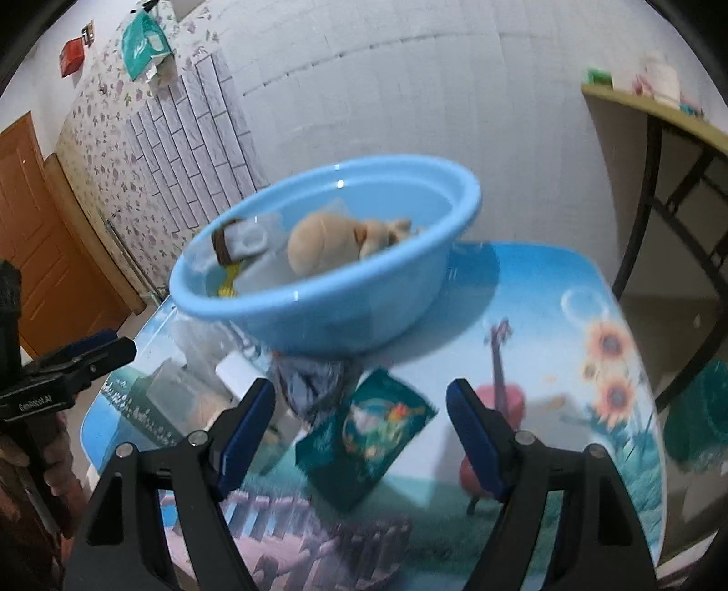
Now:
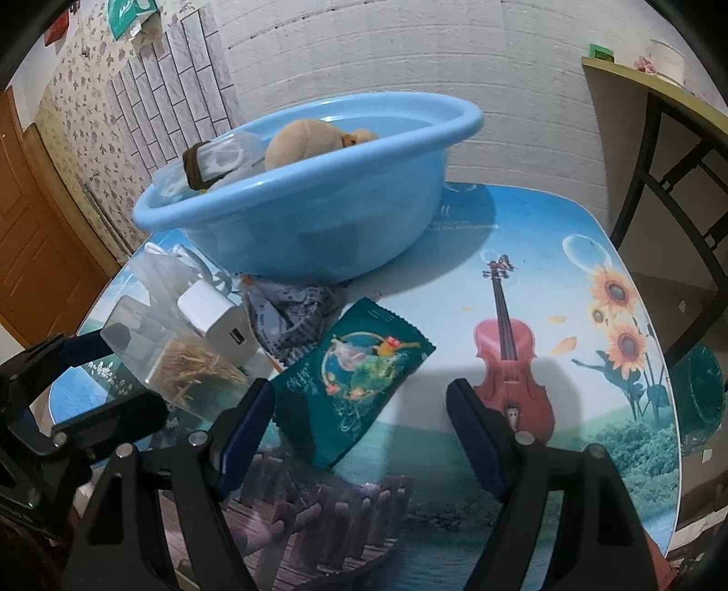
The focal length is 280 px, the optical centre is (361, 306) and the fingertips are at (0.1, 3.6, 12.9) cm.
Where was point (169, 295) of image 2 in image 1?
[205, 360]
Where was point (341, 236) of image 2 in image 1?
[357, 321]
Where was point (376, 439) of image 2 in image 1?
[385, 488]
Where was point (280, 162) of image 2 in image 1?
[302, 258]
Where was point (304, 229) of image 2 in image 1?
[327, 320]
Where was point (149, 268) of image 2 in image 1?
[185, 333]
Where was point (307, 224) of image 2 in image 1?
[330, 317]
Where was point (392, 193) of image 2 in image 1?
[404, 284]
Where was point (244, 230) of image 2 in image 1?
[275, 320]
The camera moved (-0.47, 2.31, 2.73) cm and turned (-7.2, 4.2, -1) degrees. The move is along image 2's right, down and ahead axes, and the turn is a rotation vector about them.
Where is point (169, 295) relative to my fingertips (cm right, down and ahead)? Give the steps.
Same point in image 1: (205, 360)
Lens distortion: too large to triangulate
Estimated depth ≈ 15.3 cm
Right of the camera ≈ -12.6 cm
Down from the camera ≈ -0.7 cm
Offset = (right, down, depth) − fingertips = (-12.6, -0.7, 15.3) − (0.1, 3.6, 12.9) = (-12.7, -4.3, 2.4) cm
Would closing now pinch that exact spot? no
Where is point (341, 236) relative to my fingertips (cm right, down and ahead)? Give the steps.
Same point in image 1: (357, 321)
Lens distortion: small
With the camera's turn undone = (357, 321) rotated by (7.2, -4.2, 1) degrees = (336, 285)
Disparity in y = 285 − 236 = 49 px
Pixels from centre = 285 − 306 = -21 px
Depth = (focal length × move down − pixels from centre × move ahead) / disparity = (280 × 2.31 − (-21) × 2.73) / 49 = (646.8 − (-57.33)) / 49 = 704.13 / 49 = 14.4 cm
Right of the camera = (x − centre x) × depth / focal length = (341 − 361) × 14.4 / 280 = -1.0 cm
Down from the camera = (y − centre y) × depth / focal length = (236 − 306) × 14.4 / 280 = -3.6 cm
Offset = (right, down, depth) − fingertips = (-1.0, -3.6, 14.4) − (0.1, 3.6, 12.9) = (-1.1, -7.2, 1.5) cm
Would closing now pinch that exact spot? no
